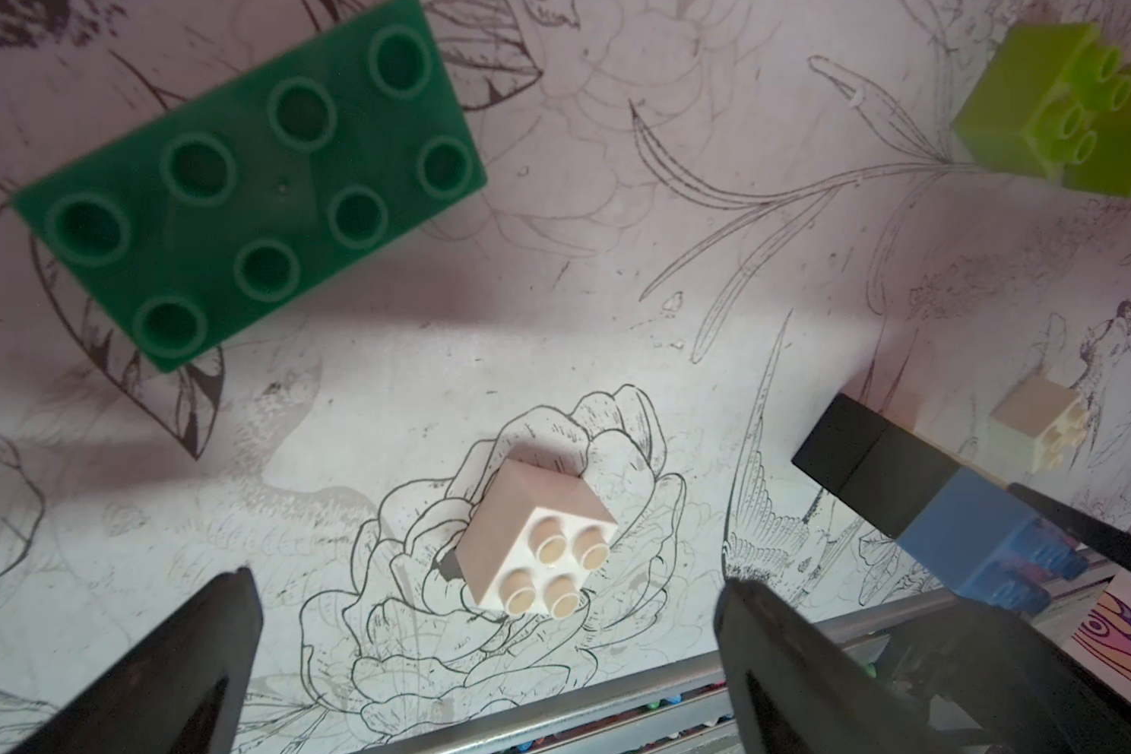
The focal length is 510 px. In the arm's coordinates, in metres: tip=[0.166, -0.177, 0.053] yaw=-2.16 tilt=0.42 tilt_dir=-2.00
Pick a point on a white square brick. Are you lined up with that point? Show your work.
White square brick: pixel (531, 541)
Going straight down, the gripper lands at: (424, 457)
Gap right in the picture ~ 0.022 m
Gap up in the picture ~ -0.017 m
Picture right, in the arm's axes = (cos(yaw), sin(yaw)) = (cos(-2.16), sin(-2.16)) = (-0.556, -0.831)
Picture up, in the arm's axes = (-sin(yaw), cos(yaw)) = (0.831, -0.556)
Move = gap right * picture right + gap up * picture up = 0.022 * (-0.556, -0.831) + (-0.017) * (0.831, -0.556) = (-0.026, -0.009) m
Goal = tip + move = (0.166, -0.177) + (-0.026, -0.009) = (0.140, -0.186) m
Length of the move = sqrt((-0.026)**2 + (-0.009)**2) = 0.028 m
Lined up (within 0.02 m)? 0.028 >= 0.02, so no
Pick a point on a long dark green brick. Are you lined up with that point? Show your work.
Long dark green brick: pixel (251, 182)
Going straight down, the gripper lands at: (424, 457)
Gap right in the picture ~ -0.028 m
Gap up in the picture ~ 0.071 m
Picture right, in the arm's axes = (cos(yaw), sin(yaw)) = (cos(-2.16), sin(-2.16)) = (-0.556, -0.831)
Picture up, in the arm's axes = (-sin(yaw), cos(yaw)) = (0.831, -0.556)
Move = gap right * picture right + gap up * picture up = -0.028 * (-0.556, -0.831) + 0.071 * (0.831, -0.556) = (0.075, -0.016) m
Goal = tip + move = (0.166, -0.177) + (0.075, -0.016) = (0.241, -0.193) m
Length of the move = sqrt(0.075**2 + (-0.016)**2) = 0.077 m
Lined up (within 0.02 m)? 0.077 >= 0.02, so no
